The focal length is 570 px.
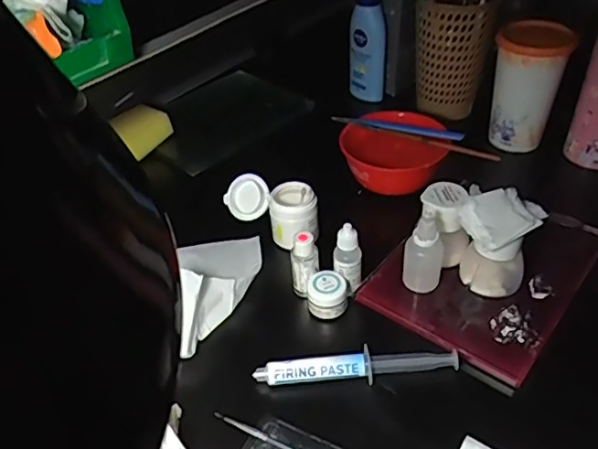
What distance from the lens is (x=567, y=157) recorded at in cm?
61.9

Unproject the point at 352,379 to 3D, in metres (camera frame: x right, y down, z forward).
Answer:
(0.040, 0.115, 0.420)

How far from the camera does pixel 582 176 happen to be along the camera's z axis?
597 millimetres

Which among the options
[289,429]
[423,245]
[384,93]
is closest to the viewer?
[289,429]

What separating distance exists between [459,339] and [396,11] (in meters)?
0.42

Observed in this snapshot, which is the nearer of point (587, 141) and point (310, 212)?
point (310, 212)

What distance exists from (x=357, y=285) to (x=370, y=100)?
33.5 cm

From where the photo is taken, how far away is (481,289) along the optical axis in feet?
1.52

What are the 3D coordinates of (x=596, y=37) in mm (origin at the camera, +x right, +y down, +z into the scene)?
(291, -182, 554)

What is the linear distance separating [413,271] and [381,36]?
346 mm

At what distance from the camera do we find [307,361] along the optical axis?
1.376ft

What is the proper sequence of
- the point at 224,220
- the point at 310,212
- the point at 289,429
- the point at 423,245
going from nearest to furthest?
the point at 289,429, the point at 423,245, the point at 310,212, the point at 224,220

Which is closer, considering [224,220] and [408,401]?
[408,401]

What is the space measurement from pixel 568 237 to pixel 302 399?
294mm

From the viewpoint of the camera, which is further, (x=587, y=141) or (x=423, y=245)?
(x=587, y=141)

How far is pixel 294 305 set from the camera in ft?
1.70

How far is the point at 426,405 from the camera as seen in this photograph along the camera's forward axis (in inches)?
16.61

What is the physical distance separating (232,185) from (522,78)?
31.2cm

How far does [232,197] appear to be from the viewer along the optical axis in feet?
1.78

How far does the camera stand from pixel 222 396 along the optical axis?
425 millimetres

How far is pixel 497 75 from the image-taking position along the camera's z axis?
612mm

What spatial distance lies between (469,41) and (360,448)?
1.472ft

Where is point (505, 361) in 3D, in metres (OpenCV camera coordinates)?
(0.152, 0.101, 0.417)
